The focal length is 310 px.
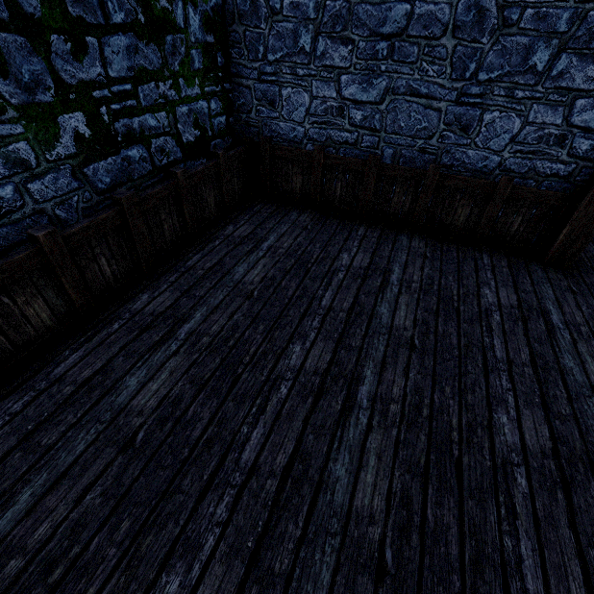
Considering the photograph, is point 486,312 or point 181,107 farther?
point 181,107

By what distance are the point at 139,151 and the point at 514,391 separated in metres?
5.00

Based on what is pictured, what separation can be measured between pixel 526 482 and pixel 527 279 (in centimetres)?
315

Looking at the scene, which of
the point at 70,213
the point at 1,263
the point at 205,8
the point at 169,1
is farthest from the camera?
the point at 205,8

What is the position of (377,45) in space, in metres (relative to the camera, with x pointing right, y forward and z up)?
(1.08, 4.20, 3.39)

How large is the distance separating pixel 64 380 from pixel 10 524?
3.71 ft

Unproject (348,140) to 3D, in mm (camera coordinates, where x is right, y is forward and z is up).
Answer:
(834, 5028, 2528)

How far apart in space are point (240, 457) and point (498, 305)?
11.9ft

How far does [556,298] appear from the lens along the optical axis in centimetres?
416

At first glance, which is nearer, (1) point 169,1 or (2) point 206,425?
(2) point 206,425

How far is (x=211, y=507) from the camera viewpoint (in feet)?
6.96

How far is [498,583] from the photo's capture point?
1.89 m

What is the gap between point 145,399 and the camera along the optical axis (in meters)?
2.72

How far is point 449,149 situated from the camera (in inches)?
181

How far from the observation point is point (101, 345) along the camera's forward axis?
10.3ft

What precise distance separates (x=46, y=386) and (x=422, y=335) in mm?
3780

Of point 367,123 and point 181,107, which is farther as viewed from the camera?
point 367,123

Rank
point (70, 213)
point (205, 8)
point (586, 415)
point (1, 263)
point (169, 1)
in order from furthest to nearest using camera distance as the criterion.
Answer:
point (205, 8) → point (169, 1) → point (70, 213) → point (586, 415) → point (1, 263)

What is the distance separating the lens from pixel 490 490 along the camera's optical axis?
229 centimetres

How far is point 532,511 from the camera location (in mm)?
2201

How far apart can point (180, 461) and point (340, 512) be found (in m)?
1.24

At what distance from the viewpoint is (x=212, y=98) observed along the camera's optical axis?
15.9 ft

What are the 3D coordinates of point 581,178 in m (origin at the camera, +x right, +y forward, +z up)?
(3.87, 4.22, 1.61)
